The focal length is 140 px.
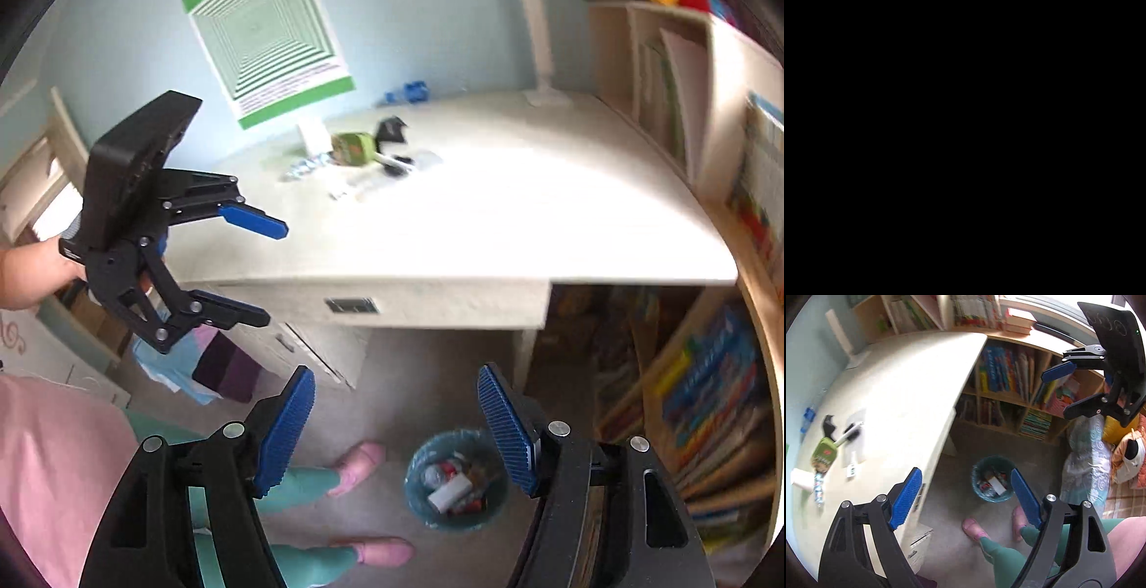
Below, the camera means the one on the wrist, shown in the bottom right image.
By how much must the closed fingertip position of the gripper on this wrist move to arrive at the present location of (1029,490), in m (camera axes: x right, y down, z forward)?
(0.042, 0.001, -0.049)

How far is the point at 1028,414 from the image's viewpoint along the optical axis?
2.591ft

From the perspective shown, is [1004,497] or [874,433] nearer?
[874,433]

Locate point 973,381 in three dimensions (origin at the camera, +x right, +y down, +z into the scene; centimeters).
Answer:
(3.5, -30.1, 71.2)

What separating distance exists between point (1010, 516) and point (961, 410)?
807 millimetres

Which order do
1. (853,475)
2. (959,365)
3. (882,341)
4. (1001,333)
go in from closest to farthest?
(853,475) < (959,365) < (1001,333) < (882,341)

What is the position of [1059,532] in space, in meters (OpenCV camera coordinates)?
(0.054, 0.055, 0.051)

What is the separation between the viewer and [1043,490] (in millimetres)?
824

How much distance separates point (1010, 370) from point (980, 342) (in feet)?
0.97

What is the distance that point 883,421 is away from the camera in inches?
10.11

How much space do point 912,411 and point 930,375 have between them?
106mm

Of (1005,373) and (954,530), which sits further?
(954,530)

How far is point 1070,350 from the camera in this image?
0.14 metres

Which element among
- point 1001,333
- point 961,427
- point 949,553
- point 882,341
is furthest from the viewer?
point 961,427

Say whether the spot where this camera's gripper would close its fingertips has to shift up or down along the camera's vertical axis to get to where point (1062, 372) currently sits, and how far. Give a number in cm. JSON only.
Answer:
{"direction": "up", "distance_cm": 12.4}

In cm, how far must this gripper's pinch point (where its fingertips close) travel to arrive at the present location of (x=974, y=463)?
84.5

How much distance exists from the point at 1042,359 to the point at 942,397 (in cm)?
45.3

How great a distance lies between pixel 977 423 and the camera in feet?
3.40

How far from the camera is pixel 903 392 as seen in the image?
0.28 metres

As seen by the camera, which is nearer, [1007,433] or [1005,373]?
[1005,373]

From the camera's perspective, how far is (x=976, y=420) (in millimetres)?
1022

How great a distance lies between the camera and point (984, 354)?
0.53 m

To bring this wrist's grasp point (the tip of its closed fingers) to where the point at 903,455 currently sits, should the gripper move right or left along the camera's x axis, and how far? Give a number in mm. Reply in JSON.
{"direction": "left", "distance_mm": 109}

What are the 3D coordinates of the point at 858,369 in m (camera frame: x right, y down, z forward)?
(-0.439, -0.272, 0.387)

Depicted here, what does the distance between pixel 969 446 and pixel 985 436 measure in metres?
0.14

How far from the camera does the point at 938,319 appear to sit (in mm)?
379

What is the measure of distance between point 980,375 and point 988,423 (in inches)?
17.29
